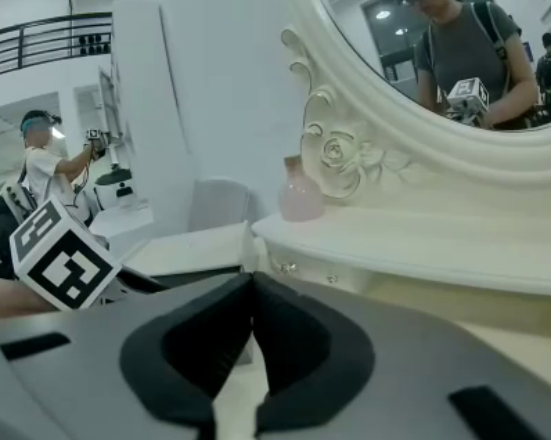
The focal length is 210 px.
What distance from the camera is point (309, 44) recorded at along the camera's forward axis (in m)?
0.247

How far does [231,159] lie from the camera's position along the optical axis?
24.81 inches

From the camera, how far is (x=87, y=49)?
62.06 inches

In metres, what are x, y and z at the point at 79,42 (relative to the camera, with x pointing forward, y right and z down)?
(1.459, -2.745, -2.334)

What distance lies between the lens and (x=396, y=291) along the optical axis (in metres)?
0.275

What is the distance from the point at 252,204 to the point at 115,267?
47.3cm

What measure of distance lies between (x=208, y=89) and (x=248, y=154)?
0.970 feet

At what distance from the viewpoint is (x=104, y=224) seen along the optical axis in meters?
1.009

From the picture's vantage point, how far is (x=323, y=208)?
0.346m

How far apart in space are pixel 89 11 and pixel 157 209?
11.540 feet

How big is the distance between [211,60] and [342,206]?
59.7cm

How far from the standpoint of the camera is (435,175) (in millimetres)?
232

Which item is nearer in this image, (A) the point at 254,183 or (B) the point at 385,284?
(B) the point at 385,284

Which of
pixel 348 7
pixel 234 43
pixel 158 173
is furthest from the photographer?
pixel 158 173

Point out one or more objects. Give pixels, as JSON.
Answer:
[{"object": "pink glass bottle", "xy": [302, 193]}]

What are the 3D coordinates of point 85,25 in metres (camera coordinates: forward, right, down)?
(1.395, -2.722, -2.626)

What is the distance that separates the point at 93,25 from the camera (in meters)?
1.469
